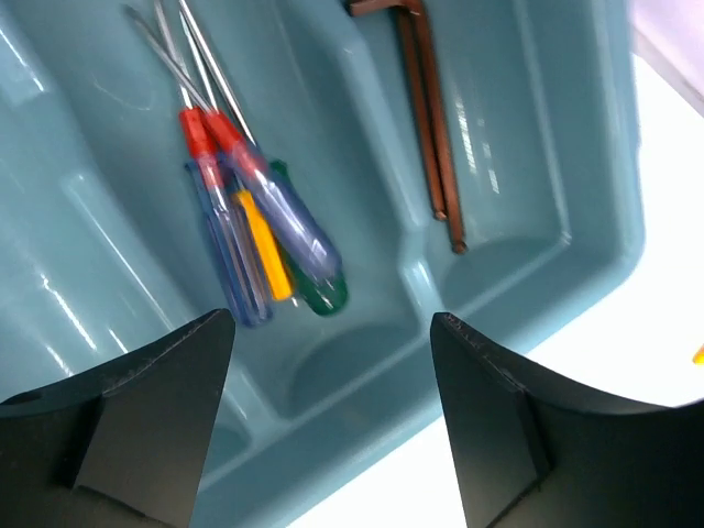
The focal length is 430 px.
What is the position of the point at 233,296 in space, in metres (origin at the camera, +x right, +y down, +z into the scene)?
(-0.063, 0.014, 0.237)

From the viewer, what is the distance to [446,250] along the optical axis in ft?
0.96

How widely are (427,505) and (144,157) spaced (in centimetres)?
37.2

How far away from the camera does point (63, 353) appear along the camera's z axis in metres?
0.22

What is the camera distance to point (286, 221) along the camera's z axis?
230 millimetres

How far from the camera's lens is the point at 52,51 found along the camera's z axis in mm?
186

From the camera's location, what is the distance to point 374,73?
18.4cm

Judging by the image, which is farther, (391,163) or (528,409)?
(391,163)

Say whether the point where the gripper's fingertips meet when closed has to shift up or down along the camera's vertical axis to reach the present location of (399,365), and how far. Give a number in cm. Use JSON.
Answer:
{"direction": "down", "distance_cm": 3.9}

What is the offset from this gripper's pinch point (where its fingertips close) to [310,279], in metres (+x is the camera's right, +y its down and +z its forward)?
(-0.016, -0.012, 0.098)

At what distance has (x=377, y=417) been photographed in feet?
0.77

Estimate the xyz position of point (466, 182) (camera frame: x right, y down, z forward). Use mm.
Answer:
(79, -59, 284)

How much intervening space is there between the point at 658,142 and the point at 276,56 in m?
0.35

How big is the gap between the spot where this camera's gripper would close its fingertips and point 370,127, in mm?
91

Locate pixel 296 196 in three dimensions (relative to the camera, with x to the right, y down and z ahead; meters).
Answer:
(-0.028, -0.040, 0.232)

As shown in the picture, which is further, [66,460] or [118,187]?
[118,187]

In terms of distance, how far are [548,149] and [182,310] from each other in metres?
0.23

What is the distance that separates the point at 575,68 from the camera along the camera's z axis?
0.22 meters

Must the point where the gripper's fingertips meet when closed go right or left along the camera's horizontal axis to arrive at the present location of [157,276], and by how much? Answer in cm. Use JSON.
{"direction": "left", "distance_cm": 7.2}

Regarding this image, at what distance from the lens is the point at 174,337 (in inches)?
4.50

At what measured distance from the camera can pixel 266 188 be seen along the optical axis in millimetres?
223

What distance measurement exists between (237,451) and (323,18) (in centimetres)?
22.2

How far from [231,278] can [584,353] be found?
1.166 feet

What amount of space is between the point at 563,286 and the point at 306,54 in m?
0.20

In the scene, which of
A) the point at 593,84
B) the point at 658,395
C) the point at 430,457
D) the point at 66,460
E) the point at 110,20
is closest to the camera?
the point at 66,460

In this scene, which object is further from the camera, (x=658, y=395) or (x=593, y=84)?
(x=658, y=395)

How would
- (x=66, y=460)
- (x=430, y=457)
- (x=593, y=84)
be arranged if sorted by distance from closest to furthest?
(x=66, y=460) → (x=593, y=84) → (x=430, y=457)
